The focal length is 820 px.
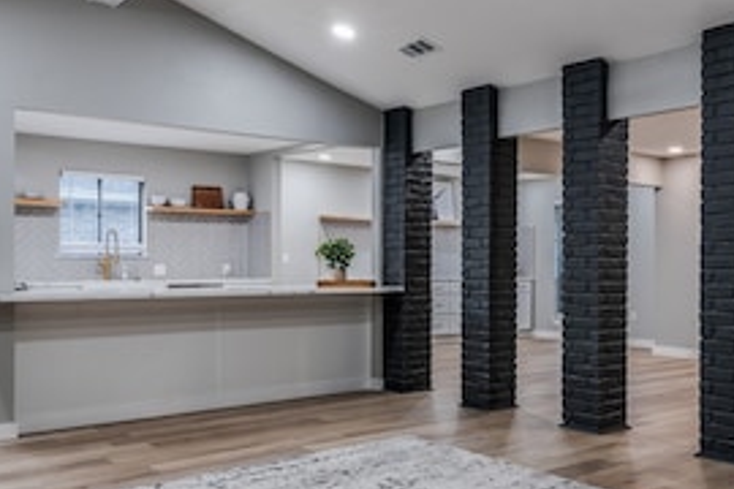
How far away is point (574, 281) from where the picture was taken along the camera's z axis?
5389 millimetres

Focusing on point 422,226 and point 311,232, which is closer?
point 422,226

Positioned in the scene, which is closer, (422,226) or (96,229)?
(422,226)

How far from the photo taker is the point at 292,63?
21.6 ft

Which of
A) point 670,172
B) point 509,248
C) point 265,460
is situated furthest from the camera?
point 670,172

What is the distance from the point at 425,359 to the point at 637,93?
2.97 meters

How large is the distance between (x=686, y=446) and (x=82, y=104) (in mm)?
4434

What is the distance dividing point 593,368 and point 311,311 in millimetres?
2465

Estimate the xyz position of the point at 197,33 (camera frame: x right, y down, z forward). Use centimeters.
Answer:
(-122, -154, 614)

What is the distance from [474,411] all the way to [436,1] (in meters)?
2.92

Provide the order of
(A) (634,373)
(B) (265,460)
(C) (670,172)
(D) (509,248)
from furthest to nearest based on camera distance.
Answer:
(C) (670,172)
(A) (634,373)
(D) (509,248)
(B) (265,460)

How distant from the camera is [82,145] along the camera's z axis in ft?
28.6

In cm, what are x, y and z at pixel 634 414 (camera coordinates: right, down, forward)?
(196, 124, 582)

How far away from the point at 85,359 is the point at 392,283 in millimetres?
2569

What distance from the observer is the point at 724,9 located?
14.2 feet

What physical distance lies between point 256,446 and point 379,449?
29.8 inches

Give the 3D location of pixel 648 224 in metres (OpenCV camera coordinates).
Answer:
(3.44, -0.24, 9.73)

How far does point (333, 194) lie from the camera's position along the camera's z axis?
10.00m

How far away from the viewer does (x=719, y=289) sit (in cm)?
453

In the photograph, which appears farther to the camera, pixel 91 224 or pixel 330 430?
pixel 91 224

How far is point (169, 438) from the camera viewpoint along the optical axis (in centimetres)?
523

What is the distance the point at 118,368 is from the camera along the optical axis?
19.0 ft

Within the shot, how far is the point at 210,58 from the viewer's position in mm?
6185
